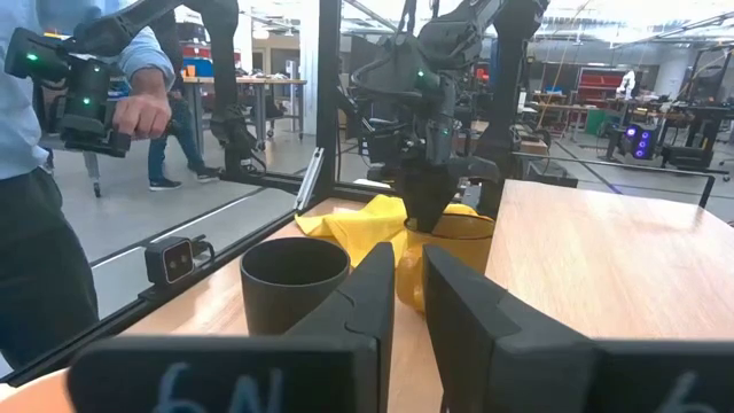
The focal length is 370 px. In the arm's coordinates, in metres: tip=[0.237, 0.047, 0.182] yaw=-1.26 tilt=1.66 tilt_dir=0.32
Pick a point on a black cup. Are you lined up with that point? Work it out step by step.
Black cup: pixel (294, 269)
Going straight down, the gripper lands: below the image
Gap right in the image ≈ -0.062 m
Gap up in the image ≈ 0.171 m
Image right, in the arm's axes = (cos(yaw), sin(yaw)) = (cos(-1.26), sin(-1.26)) = (0.306, -0.952)
Image up, in the arm's axes = (-sin(yaw), cos(yaw)) = (0.952, 0.306)
Move = gap right × image right + gap up × image up = -0.062 × (0.306, -0.952) + 0.171 × (0.952, 0.306) = (0.144, 0.111) m
Target = tip + move = (0.237, 0.047) + (0.144, 0.111) = (0.381, 0.158) m
Length of the move = √(0.144² + 0.111²) = 0.182 m
Lined up (within 0.02 m)? 0.182 ≥ 0.02, so no
